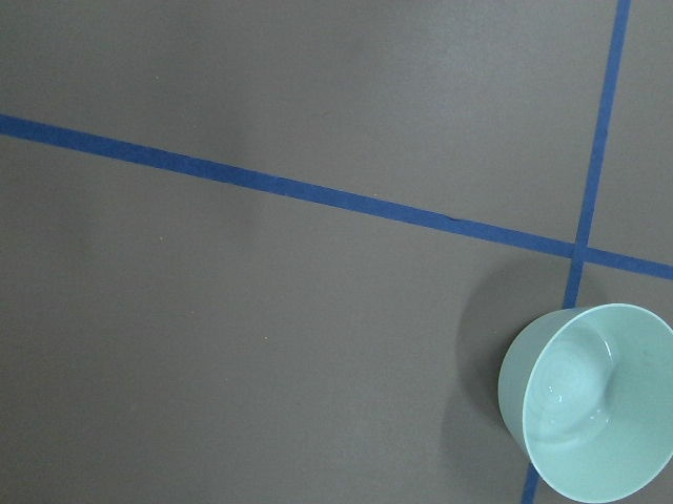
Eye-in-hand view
How far from the camera would you say the spot at (x=66, y=243) is in centimetres? A rough figure will do. Just the number.

26

How far from the camera would you say the spot at (x=466, y=471) is in centimetres? A rough figure will do. Just the number.

32

How far from the camera would you say the spot at (x=74, y=71) is in centimetres? A rough figure will do. Just the number.

25

How far from the camera would you say the spot at (x=94, y=223) is in centimetres? A rough figure will do. Just the number.

26

How far from the camera would you say the spot at (x=577, y=329) is in centimetres? A rough figure will do. Just the number.

32

